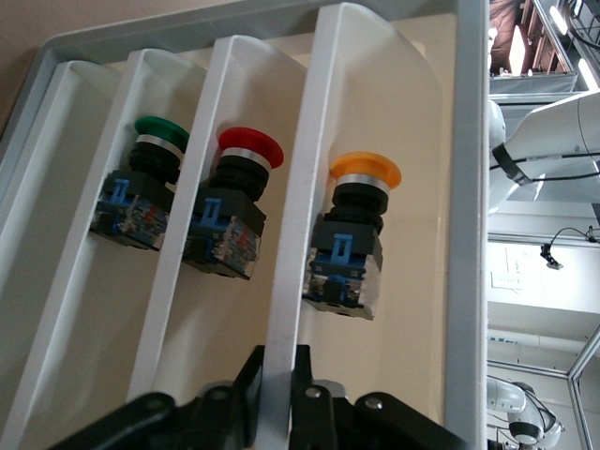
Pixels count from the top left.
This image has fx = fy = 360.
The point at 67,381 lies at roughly 193 millimeters from the camera.
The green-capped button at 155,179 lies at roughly 213 millimeters from the camera.
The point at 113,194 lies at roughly 207 millimeters from the camera.
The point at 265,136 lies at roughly 195 millimeters from the camera.
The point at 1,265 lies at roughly 225 millimeters from the camera.
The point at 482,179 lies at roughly 132 millimeters from the camera.
